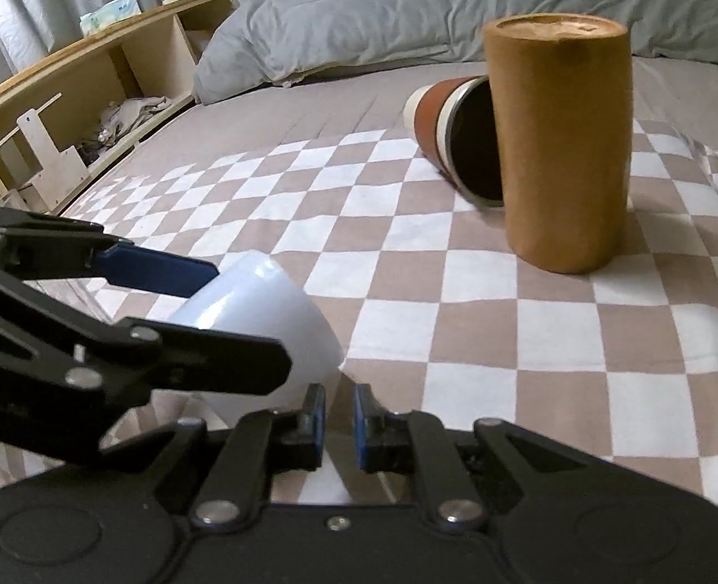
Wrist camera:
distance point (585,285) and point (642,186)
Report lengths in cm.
11
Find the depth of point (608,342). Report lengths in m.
0.16
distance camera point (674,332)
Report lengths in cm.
15
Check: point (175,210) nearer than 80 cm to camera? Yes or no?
Yes.
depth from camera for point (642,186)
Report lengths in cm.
22
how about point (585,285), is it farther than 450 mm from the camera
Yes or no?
No.
